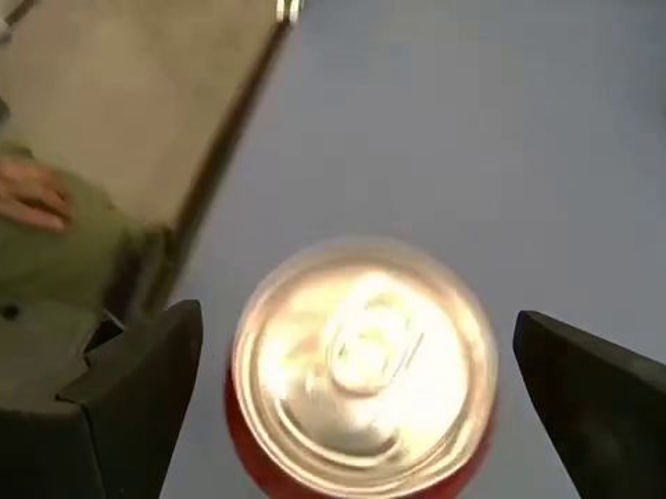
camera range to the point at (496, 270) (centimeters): 24
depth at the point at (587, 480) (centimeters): 8
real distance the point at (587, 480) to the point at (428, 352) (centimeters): 4
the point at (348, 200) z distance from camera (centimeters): 27
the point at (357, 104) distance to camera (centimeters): 32
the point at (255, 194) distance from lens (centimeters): 28
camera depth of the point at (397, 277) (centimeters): 11
